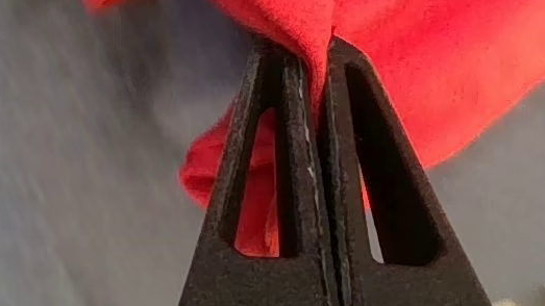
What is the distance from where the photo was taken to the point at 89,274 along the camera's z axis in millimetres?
165

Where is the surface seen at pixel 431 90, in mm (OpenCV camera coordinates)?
(35, -14, 149)

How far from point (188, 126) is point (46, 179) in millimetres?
35

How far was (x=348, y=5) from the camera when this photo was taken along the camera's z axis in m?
0.139

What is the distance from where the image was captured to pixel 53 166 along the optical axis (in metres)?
0.153

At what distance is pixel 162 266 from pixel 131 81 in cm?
4.9

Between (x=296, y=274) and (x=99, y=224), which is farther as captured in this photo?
(x=99, y=224)

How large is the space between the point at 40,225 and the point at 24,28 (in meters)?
0.045

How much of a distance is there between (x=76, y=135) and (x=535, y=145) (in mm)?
143

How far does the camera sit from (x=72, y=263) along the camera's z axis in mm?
162

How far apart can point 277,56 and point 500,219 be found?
13.0cm

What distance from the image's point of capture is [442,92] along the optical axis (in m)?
0.150

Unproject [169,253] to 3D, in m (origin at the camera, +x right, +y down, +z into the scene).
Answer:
(-0.026, 0.025, 0.173)

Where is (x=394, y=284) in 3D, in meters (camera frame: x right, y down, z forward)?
(0.014, 0.016, 0.084)

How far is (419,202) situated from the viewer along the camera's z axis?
9.6cm

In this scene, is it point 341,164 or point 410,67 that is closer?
point 341,164

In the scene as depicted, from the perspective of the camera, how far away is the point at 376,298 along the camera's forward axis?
3.24 inches

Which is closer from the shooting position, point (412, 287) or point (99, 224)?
point (412, 287)

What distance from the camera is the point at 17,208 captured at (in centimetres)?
15.2

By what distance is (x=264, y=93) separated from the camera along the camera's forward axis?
0.114 m

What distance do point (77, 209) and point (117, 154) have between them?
0.62 inches
